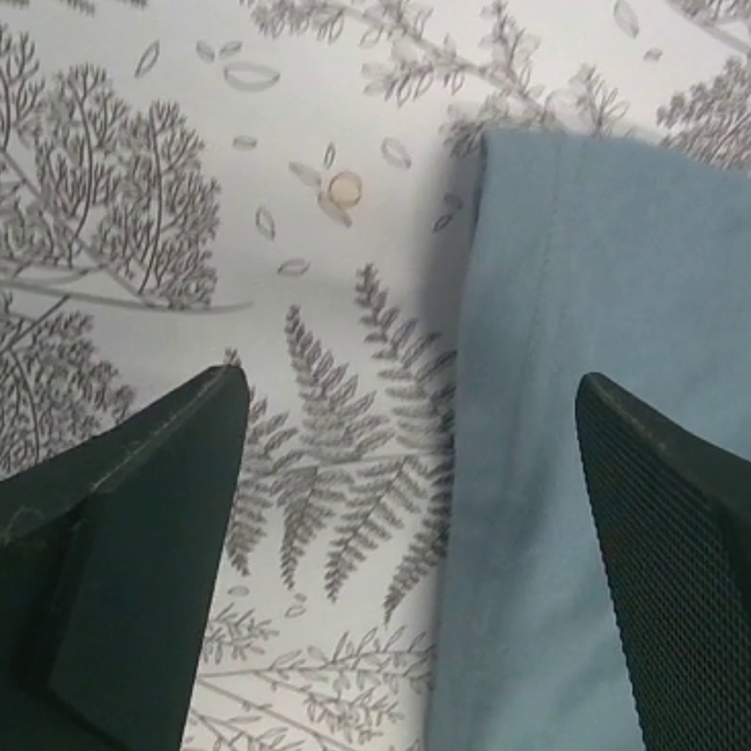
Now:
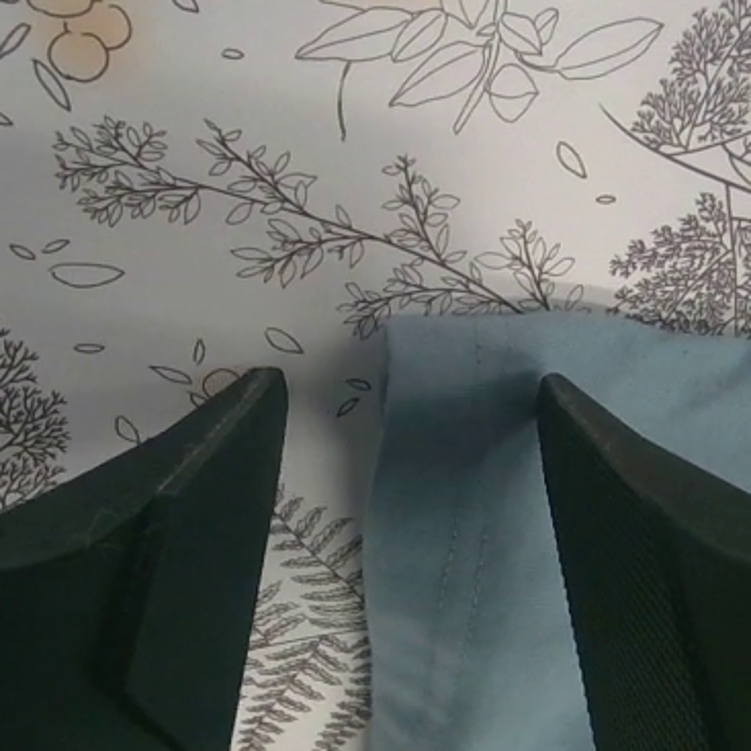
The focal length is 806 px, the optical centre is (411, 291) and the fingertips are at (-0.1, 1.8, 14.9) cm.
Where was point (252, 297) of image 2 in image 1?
[375, 111]
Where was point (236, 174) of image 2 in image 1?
[372, 2]
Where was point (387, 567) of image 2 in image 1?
[471, 392]
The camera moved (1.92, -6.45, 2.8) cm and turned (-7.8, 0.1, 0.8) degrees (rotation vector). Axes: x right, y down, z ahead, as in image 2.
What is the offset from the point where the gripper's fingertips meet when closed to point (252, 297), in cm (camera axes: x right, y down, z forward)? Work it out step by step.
Same point in image 1: (375, 111)
Lens distortion: small
Corrected for the turn = (375, 111) rotated by (7.8, -0.1, -0.8) degrees = (369, -8)
Disparity in y = -8 − 297 = -305 px
Pixels from centre = -8 − 291 = -299 px
Depth = (focal length × move down − pixels from centre × move ahead) / disparity = (806 × (-6.45) − (-299) × 2.8) / (-305) = (-5198.7 − (-837.2)) / (-305) = -4361.5 / (-305) = 14.3 cm
Right of the camera = (x − centre x) × depth / focal length = (252 − 411) × 14.3 / 806 = -2.8 cm
Down from the camera = (y − centre y) × depth / focal length = (297 − 291) × 14.3 / 806 = 0.1 cm
From the fingertips = (right, down, depth) − fingertips = (-2.8, 0.1, 14.3) − (-0.1, 1.8, 14.9) = (-2.7, -1.7, -0.6) cm
Between the fingers? maybe
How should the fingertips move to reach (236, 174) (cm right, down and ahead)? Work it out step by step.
Same point in image 1: (372, 2)
Lens distortion: small
Corrected for the turn = (372, 2) rotated by (7.8, -0.1, -0.8) degrees = (363, -128)
Disparity in y = -128 − 174 = -302 px
Pixels from centre = -128 − 291 = -419 px
Depth = (focal length × move down − pixels from centre × move ahead) / disparity = (806 × (-6.45) − (-419) × 2.8) / (-302) = (-5198.7 − (-1173.2)) / (-302) = -4025.5 / (-302) = 13.3 cm
Right of the camera = (x − centre x) × depth / focal length = (236 − 411) × 13.3 / 806 = -2.9 cm
Down from the camera = (y − centre y) × depth / focal length = (174 − 291) × 13.3 / 806 = -1.9 cm
From the fingertips = (right, down, depth) − fingertips = (-2.9, -1.9, 13.3) − (-0.1, 1.8, 14.9) = (-2.8, -3.7, -1.6) cm
Between the fingers? no
